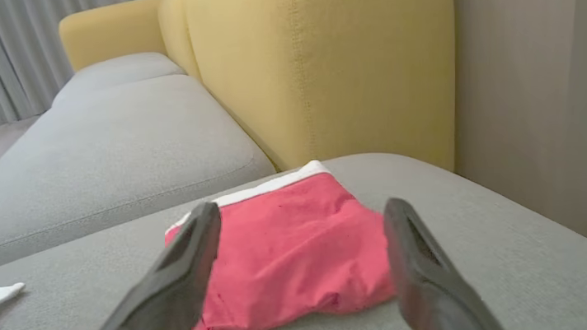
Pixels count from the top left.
Relative to pixel (246, 277), how far back does the yellow backrest at (331, 34) sit? Give it in cm. No need to be exact. Don't use digits. -> thirty-three centimetres
At what distance from the camera does pixel (227, 91) appear? Give it in cm. No need to be exact. Don't use digits. -> one hundred nine centimetres
what's the real distance pixel (517, 328) to the yellow backrest at (331, 34)
Give it in cm. No need to be exact. Don't use digits. -> forty-seven centimetres
depth check: pixel (570, 235) vs pixel (151, 2), which is farther -> pixel (151, 2)
If I'm looking through this camera, how far away is pixel (77, 30)? Give it in cm. No need to be exact. Don't use digits. -> two hundred fifty-four centimetres
